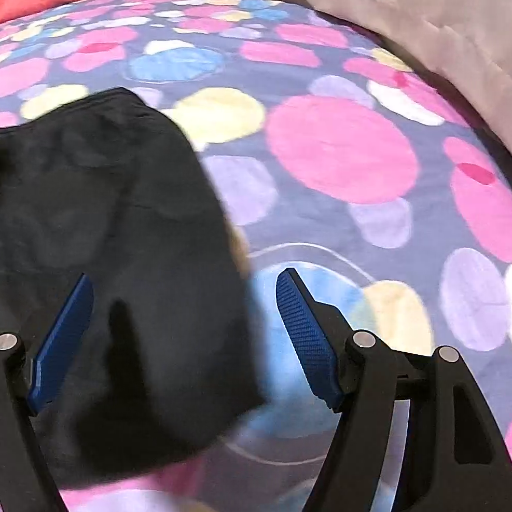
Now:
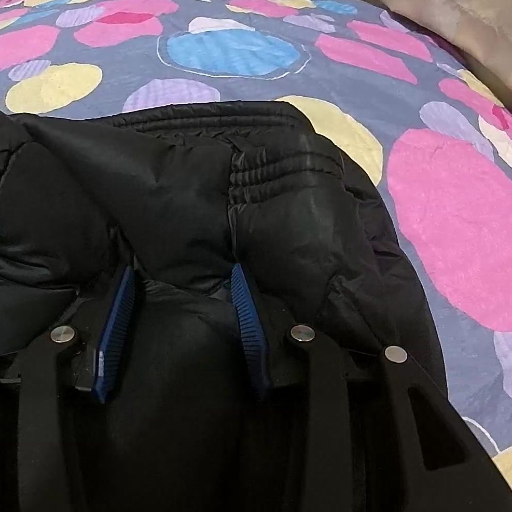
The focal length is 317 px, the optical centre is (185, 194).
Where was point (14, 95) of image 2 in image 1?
[26, 109]
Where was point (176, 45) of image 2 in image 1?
[136, 65]
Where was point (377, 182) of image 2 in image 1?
[258, 129]
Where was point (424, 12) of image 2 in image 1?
[341, 7]
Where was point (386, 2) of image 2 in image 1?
[312, 3]
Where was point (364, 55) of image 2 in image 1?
[277, 52]
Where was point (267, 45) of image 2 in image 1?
[200, 56]
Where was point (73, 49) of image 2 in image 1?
[63, 74]
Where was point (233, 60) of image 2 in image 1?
[174, 70]
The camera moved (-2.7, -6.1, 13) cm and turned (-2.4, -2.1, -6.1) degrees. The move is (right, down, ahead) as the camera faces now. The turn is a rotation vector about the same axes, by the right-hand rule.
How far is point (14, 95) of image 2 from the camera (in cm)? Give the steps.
In image 1: (26, 109)
Lens distortion: too large to triangulate
Depth by eye ≈ 26.2 cm
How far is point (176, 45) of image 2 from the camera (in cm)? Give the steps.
In image 1: (136, 65)
Lens distortion: too large to triangulate
Depth by eye ≈ 31.2 cm
